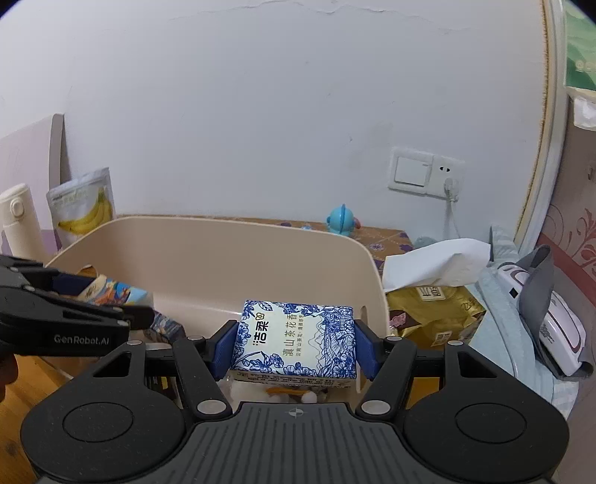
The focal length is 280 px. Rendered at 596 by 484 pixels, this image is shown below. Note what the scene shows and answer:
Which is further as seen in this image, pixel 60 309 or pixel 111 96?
pixel 111 96

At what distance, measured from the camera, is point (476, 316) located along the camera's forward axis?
254 mm

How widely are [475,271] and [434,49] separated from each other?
17.61 inches

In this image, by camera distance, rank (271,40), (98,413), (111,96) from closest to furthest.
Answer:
1. (98,413)
2. (271,40)
3. (111,96)

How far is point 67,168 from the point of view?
519mm

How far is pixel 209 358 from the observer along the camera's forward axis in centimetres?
9.6

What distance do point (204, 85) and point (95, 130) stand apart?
0.988ft

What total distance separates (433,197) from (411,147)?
12.3 cm

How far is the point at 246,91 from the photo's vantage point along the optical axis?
0.450 m

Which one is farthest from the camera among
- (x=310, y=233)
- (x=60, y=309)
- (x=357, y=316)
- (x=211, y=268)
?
(x=211, y=268)

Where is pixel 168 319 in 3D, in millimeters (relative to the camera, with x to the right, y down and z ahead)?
(-140, 63, 280)

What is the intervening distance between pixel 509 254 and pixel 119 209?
38.21 inches

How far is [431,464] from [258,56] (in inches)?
22.49

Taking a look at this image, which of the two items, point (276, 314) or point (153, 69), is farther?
point (153, 69)

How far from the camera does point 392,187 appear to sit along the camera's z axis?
21.19 inches

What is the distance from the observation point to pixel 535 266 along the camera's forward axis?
1.274ft

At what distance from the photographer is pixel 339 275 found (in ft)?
0.898

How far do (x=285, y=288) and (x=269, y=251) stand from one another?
0.046 metres

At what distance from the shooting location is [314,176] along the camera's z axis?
1.761 feet

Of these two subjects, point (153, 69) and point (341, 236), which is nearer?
point (341, 236)

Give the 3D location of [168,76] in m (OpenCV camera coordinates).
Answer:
(-0.258, -0.374, 0.426)

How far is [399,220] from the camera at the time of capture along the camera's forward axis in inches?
22.71

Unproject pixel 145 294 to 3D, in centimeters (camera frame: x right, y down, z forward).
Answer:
(-11.8, 2.6, 19.6)
